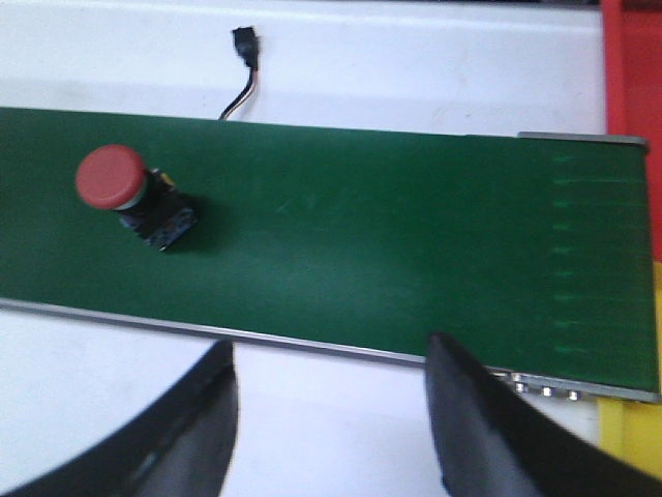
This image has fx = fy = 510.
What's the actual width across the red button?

Approximately 3.8cm

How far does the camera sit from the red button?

Approximately 28.1cm

